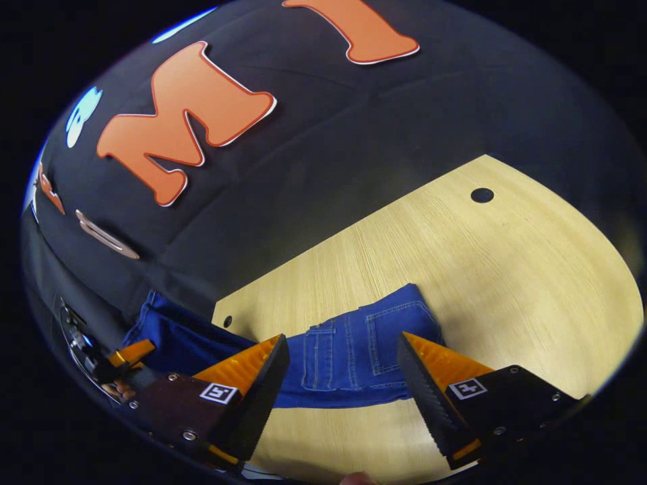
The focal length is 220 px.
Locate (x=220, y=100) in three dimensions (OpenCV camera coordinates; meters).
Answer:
(-0.183, -0.277, 0.259)

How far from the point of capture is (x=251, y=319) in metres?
0.59

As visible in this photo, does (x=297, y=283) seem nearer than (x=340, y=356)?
No

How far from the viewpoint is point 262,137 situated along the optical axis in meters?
0.35

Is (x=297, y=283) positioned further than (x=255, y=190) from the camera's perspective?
Yes

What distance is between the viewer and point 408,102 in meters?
0.32

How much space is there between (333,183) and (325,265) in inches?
8.84

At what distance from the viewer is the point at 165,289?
2.392 ft

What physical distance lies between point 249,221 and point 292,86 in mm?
368

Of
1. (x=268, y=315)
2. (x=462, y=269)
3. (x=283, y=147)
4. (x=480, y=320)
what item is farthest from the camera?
(x=268, y=315)

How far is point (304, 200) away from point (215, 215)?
230 millimetres

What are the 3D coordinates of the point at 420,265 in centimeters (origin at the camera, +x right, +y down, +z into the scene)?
(17.6, 4.6, 36.0)

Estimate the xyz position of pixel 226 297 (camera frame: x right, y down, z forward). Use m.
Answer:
(-0.400, 0.252, 0.796)

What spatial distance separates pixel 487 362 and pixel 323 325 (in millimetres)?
295

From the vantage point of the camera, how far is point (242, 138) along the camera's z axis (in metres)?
0.34

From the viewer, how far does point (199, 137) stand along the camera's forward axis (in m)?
0.31

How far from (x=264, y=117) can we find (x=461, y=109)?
1.353ft

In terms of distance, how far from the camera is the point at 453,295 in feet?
0.93

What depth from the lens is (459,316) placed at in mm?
253

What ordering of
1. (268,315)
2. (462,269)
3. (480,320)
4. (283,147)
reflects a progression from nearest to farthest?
(480,320)
(462,269)
(283,147)
(268,315)

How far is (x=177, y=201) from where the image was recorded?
1.378 ft

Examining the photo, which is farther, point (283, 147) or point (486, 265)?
point (283, 147)

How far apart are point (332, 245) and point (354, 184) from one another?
18.9cm
